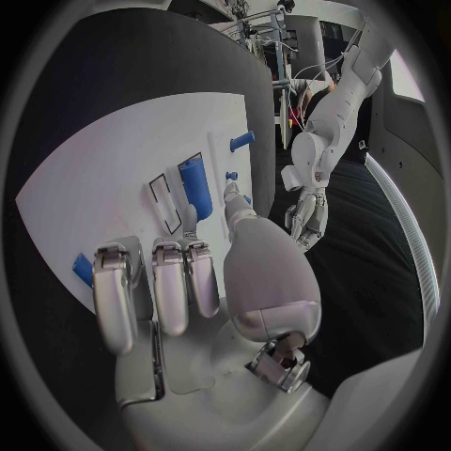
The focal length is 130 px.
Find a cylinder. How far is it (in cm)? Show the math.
Position in the image: (197, 185)
Opposite edges: (185, 190), (207, 185)
Size in the image = sqrt((207 - 185)^2 + (190 - 185)^2) = 23 px
Actual size: about 2.6 cm
Distance from the camera = focal length * actual size / size in the image = 130 * 2.6 / 23 = 14.7 cm
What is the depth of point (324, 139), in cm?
21.6
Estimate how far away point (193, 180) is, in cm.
13.4
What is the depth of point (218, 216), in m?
0.242
